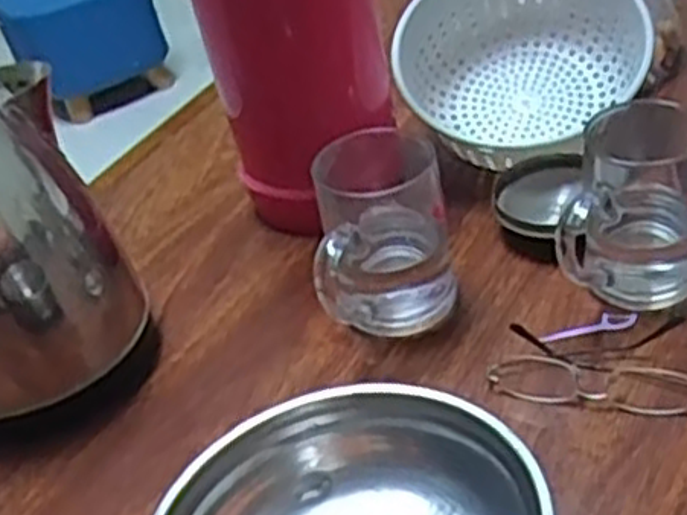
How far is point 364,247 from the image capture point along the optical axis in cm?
61.8

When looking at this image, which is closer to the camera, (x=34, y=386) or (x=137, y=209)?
(x=34, y=386)

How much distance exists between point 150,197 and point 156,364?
221mm

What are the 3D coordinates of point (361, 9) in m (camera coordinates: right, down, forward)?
(0.016, -0.182, 0.737)

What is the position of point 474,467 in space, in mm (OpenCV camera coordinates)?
(71, 115, 516)

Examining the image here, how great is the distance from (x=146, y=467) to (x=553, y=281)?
0.969ft

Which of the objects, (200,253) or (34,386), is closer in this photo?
(34,386)

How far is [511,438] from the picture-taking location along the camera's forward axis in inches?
19.60

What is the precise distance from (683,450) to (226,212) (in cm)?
42.8

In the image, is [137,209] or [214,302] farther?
[137,209]

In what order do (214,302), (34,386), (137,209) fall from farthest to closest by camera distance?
(137,209) → (214,302) → (34,386)

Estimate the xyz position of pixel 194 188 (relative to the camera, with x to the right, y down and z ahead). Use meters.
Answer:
(-0.125, -0.058, 0.862)

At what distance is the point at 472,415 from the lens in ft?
1.697

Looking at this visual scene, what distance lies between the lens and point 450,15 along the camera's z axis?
33.87 inches

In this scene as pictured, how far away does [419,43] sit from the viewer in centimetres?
83.9

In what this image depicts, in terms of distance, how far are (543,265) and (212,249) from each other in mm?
259

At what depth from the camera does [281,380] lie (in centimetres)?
64.0

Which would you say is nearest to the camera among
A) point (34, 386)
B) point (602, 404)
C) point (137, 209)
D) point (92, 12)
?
point (602, 404)

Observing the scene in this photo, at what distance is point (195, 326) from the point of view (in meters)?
0.713

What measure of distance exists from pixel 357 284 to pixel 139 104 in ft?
4.936

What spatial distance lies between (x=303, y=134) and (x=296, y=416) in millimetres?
268

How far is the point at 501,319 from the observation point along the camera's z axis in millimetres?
641

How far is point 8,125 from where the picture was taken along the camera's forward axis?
1.963ft
